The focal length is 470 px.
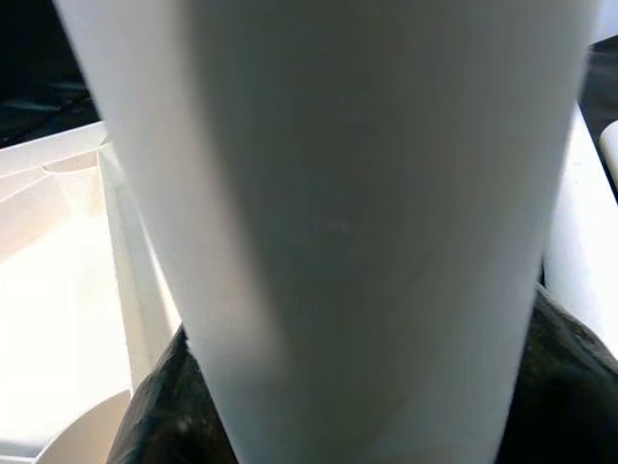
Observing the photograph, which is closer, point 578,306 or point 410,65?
point 410,65

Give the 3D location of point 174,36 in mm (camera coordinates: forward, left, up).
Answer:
(48, 14, 21)

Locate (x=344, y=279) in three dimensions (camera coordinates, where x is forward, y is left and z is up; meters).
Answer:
(0.054, -0.004, -0.005)

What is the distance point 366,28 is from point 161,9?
0.071 ft

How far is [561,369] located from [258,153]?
0.05 meters

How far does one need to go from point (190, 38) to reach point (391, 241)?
0.101ft

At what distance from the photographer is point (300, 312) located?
57 mm

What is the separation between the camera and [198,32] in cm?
4.7

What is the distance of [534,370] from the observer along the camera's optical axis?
6.5cm

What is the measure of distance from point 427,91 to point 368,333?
29mm

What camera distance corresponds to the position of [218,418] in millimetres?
64

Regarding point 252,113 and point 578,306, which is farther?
point 578,306

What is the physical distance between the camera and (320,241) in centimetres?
5.3

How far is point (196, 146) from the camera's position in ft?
0.17

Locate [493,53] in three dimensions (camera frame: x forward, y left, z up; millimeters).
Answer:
(56, -22, 22)

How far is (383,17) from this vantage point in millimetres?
46

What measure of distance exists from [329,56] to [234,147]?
1.4 centimetres

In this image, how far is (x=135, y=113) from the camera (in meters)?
0.06

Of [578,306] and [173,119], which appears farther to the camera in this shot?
[578,306]

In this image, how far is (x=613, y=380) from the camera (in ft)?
0.21
